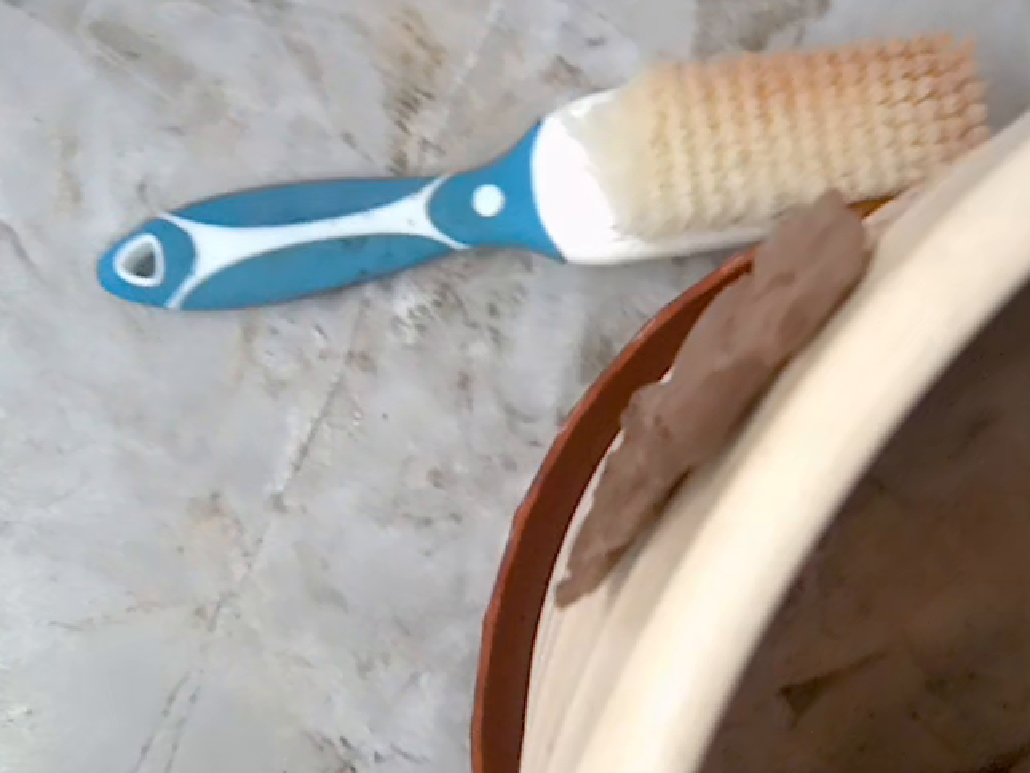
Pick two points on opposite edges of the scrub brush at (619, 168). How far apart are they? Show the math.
Physical span ≈ 19.2 cm
Edge pixels: (107, 250), (984, 111)
Apparent span = √((984 − 107)² + (250 − 111)²) = 888 px
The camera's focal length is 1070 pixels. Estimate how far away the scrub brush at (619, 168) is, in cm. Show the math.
Depth = focal length × physical span / apparent span = 1070 × 19.2 / 888 = 23.1 cm
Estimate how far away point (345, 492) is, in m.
0.248
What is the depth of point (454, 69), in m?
0.245
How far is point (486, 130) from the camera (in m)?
0.245
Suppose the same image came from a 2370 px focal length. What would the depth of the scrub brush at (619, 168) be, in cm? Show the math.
Depth = focal length × physical span / apparent span = 2370 × 19.2 / 888 = 51.2 cm
